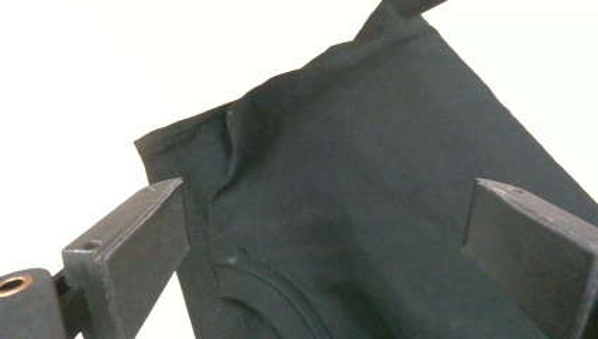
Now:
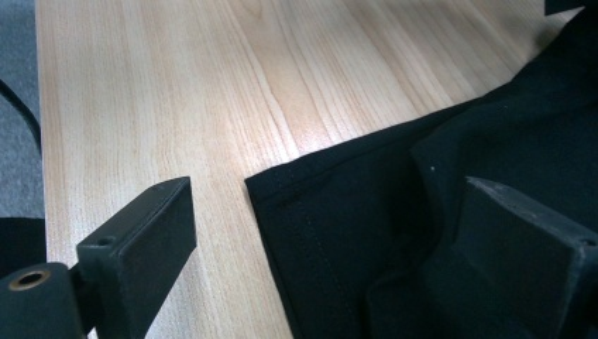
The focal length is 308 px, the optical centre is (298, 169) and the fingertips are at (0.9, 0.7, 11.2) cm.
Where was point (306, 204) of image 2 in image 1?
[175, 152]
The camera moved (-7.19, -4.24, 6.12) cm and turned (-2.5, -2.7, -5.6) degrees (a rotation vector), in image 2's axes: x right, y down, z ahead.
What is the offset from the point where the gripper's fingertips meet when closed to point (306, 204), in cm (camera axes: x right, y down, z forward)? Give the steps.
Same point in image 1: (175, 152)
Lens distortion: small
Without the rotation = (175, 152) rotated by (2.5, 2.7, 5.6) degrees = (194, 128)
Shift in x = 194 − 306 = -112 px
Pixels from centre = 194 − 298 = -104 px
Depth = (focal length × move right − pixels from centre × move ahead) ÷ shift = (308 × (-7.19) − (-104) × 6.12) ÷ (-112) = (-2214.52 − (-636.48)) ÷ (-112) = -1578.04 ÷ (-112) = 14.1 cm
Right of the camera = (x − centre x) × depth ÷ focal length = (306 − 298) × 14.1 ÷ 308 = 0.4 cm
Down from the camera = (y − centre y) × depth ÷ focal length = (204 − 169) × 14.1 ÷ 308 = 1.6 cm
Offset = (right, down, depth) − fingertips = (0.4, 1.6, 14.1) − (0.9, 0.7, 11.2) = (-0.5, 0.9, 2.9) cm
Would the fingertips close on that exact spot? no
